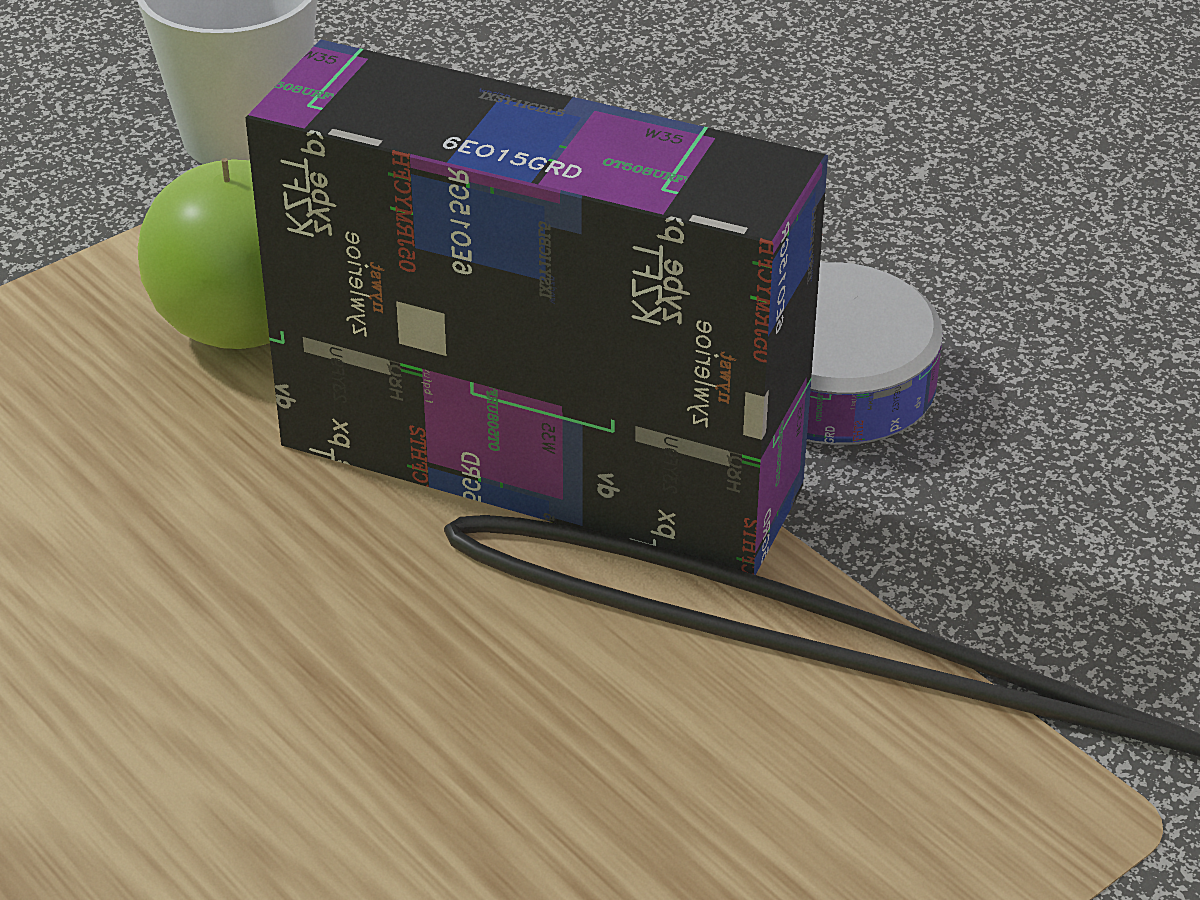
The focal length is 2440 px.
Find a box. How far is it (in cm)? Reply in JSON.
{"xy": [539, 299], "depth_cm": 87.5}
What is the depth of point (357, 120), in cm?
87.4
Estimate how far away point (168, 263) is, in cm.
98.3
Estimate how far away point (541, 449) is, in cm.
92.1
